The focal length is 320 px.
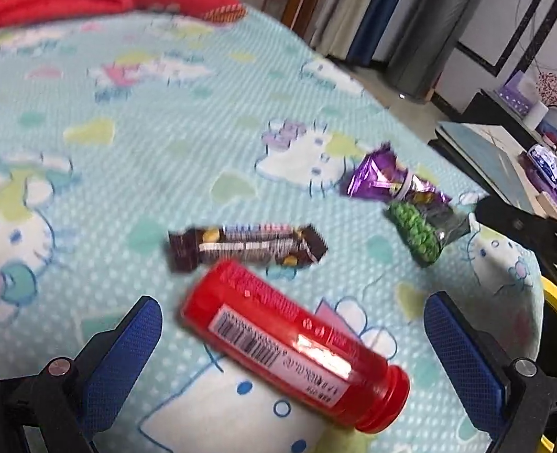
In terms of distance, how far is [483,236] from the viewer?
252mm

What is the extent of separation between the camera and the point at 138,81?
24.2 cm

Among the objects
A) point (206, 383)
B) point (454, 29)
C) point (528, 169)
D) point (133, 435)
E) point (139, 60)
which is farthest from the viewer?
point (454, 29)

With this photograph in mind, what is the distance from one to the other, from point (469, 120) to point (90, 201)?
214.1 centimetres

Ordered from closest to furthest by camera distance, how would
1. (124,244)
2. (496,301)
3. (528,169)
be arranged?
1. (124,244)
2. (496,301)
3. (528,169)

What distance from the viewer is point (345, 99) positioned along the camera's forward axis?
1.113ft

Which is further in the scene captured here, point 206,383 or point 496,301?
point 496,301

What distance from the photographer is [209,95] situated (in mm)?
259

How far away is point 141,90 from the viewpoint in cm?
23.4

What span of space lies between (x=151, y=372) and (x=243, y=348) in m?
0.040

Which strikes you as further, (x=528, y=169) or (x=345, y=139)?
(x=528, y=169)

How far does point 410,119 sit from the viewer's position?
188.4 centimetres

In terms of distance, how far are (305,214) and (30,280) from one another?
161 millimetres

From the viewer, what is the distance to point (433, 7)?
1.656 m

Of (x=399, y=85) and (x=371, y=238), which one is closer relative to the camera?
(x=371, y=238)

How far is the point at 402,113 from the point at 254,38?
70.80 inches

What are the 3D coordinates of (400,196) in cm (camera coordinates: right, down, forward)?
(9.0, -2.2, 22.7)

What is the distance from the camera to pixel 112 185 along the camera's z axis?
6.54 inches

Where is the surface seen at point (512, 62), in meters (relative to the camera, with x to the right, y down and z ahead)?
(1.668, -1.153, 1.628)

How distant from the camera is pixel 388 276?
18.9cm

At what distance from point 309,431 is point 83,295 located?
11.3 cm

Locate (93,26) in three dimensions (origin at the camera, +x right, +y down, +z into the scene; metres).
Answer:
(-0.232, -0.242, 0.292)

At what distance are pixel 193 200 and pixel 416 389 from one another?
0.520ft
